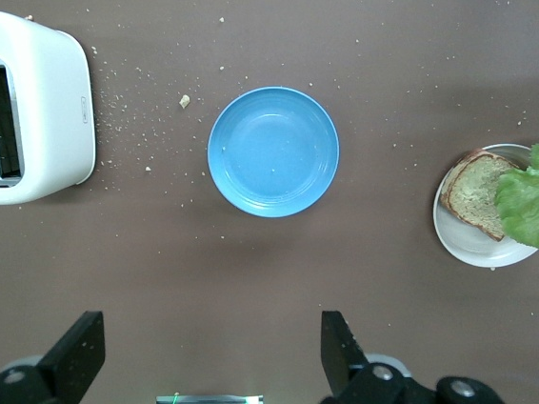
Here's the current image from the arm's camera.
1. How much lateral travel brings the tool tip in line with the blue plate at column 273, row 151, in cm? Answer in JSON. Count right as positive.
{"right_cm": 6.6}
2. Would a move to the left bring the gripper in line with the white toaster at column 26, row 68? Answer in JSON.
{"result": true}
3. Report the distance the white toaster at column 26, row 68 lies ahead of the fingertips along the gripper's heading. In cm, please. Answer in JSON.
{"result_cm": 26.1}
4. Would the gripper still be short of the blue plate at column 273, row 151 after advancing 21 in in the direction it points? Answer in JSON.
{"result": false}
